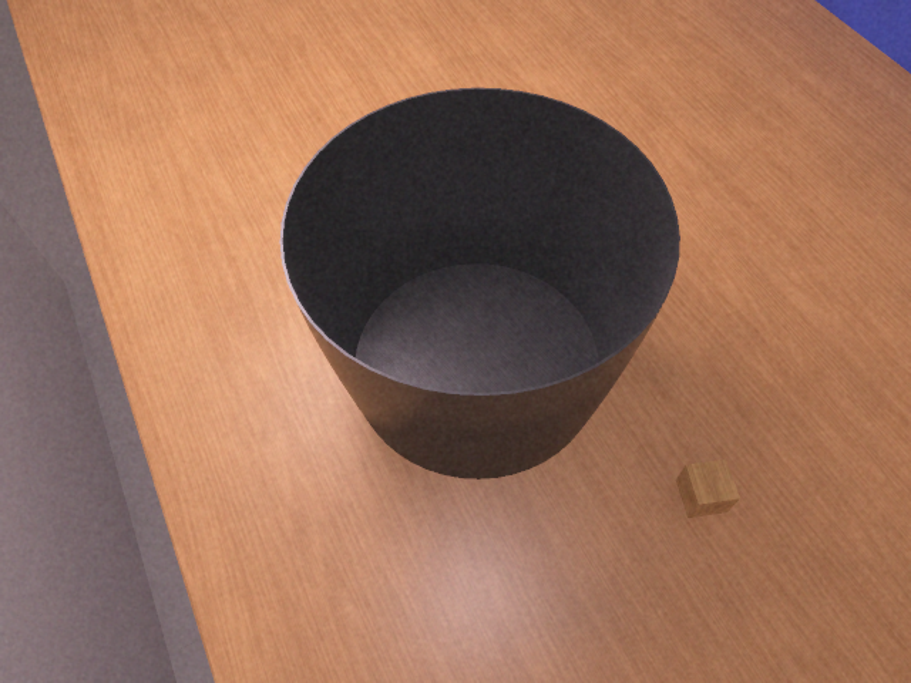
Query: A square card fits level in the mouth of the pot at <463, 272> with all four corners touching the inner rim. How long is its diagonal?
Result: 24.9 cm
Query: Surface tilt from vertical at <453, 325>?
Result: 90°
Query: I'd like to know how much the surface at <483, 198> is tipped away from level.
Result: 82°
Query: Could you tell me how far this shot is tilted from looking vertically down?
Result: 32°
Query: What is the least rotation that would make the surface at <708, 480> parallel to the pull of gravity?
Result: 90°
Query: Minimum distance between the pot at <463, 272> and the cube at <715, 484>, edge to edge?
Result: 7.6 cm
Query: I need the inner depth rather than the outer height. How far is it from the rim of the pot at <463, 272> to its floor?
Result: 17.8 cm
